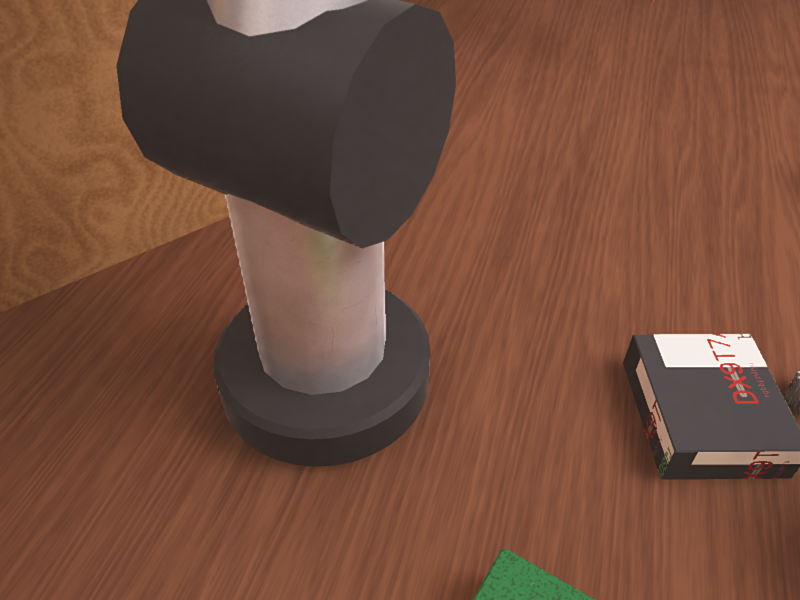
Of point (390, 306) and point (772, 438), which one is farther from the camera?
point (390, 306)
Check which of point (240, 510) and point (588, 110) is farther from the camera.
point (588, 110)
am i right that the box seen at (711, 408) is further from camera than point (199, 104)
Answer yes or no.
yes
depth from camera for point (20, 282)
~0.480 m
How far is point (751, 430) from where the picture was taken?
~0.377 m
